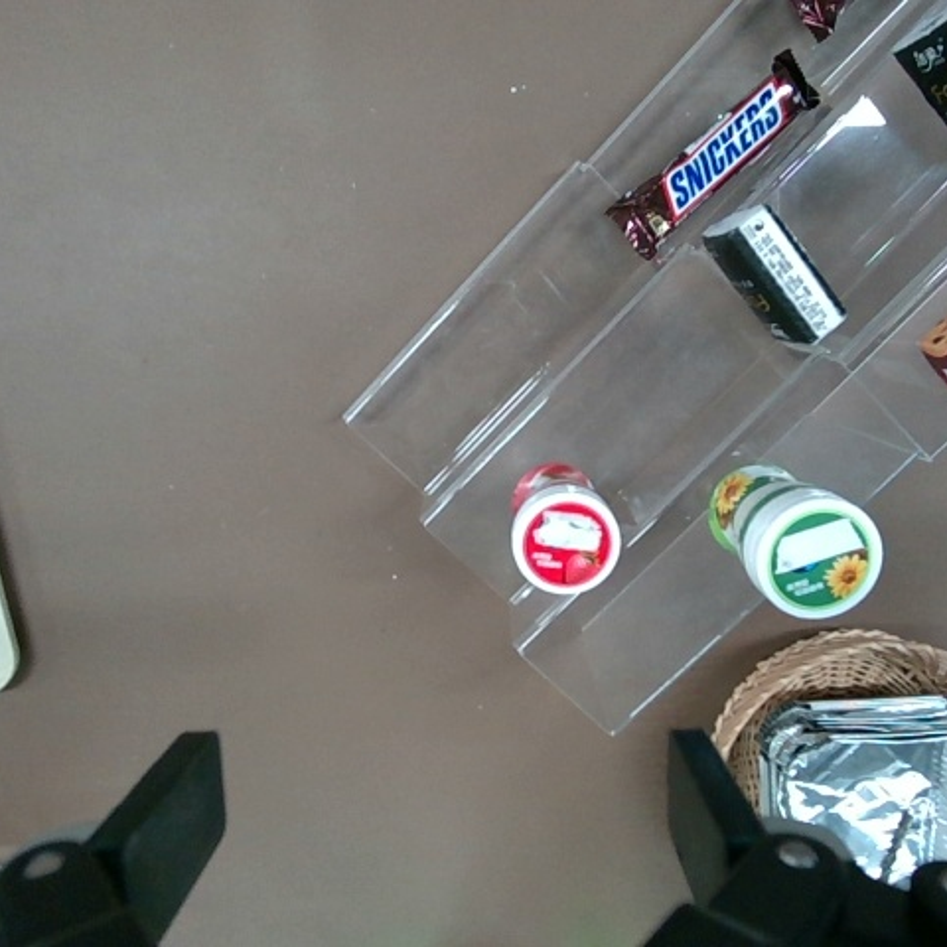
- axial distance tip to the red-labelled gum: 0.231 meters
